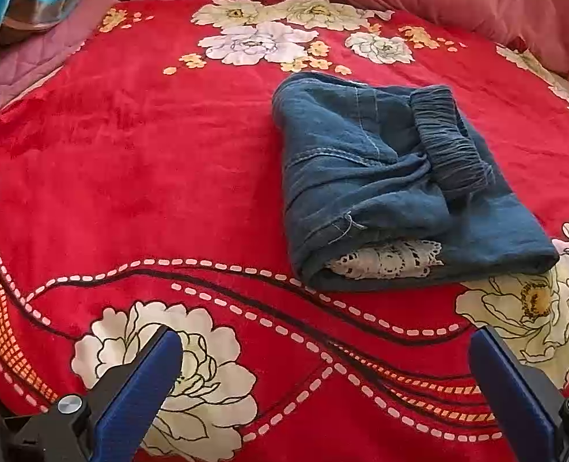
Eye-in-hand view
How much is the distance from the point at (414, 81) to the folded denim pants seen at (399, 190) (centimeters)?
My estimate is 29.3cm.
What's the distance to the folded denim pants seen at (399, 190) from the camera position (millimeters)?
187mm, roughly.
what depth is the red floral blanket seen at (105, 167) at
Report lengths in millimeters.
I'd say 264mm.
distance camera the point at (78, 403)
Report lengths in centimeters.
Around 6.9cm.
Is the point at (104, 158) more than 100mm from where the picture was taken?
yes
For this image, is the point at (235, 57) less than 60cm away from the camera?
yes
